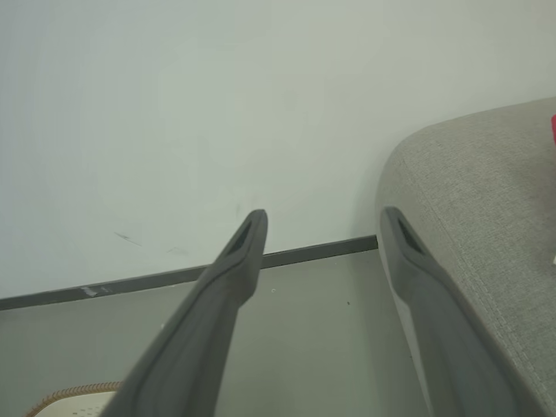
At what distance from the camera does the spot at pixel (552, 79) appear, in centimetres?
Maybe 35.4 centimetres.
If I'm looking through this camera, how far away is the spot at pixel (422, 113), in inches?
Roughly 15.9 inches.
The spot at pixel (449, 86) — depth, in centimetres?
Estimated at 37.5 centimetres.
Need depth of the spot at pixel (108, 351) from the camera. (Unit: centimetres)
It's about 63.7 centimetres away.
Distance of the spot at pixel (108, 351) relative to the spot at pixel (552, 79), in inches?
Approximately 37.1 inches.
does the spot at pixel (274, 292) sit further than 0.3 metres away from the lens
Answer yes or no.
yes
